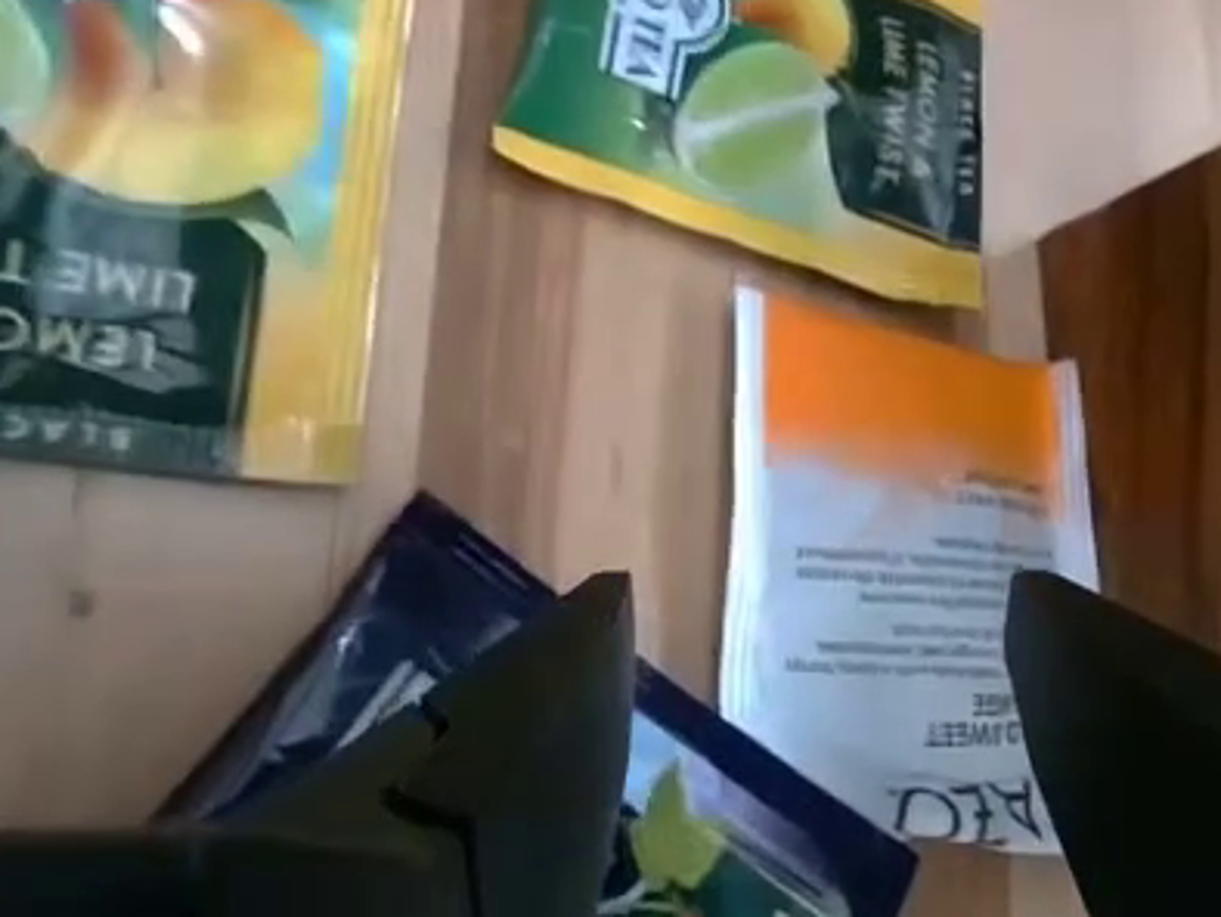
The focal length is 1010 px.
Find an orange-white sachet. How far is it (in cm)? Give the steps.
Pixel: (906, 577)
Opposite edges: (889, 333), (889, 828)
Apparent size = 828 - 333 = 495 px
True size ~ 7.0 cm
Distance = focal length * true size / apparent size = 1010 * 7.0 / 495 = 14.3 cm
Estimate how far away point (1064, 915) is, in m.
0.150
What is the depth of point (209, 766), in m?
0.099
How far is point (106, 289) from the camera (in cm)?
10.0
